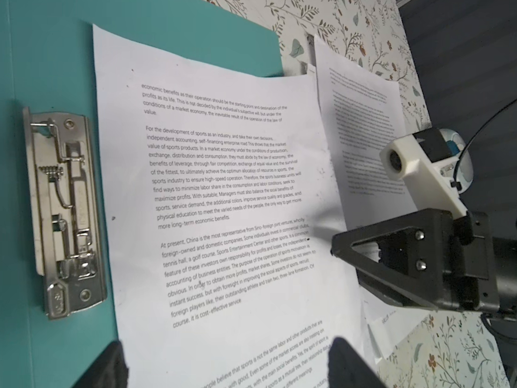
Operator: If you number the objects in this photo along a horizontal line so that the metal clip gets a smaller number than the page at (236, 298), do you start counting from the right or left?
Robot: Left
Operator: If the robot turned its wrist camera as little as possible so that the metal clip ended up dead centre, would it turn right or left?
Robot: Left
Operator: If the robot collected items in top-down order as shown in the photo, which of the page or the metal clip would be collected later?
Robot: The page
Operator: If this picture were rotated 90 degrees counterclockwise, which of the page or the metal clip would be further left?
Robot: The metal clip
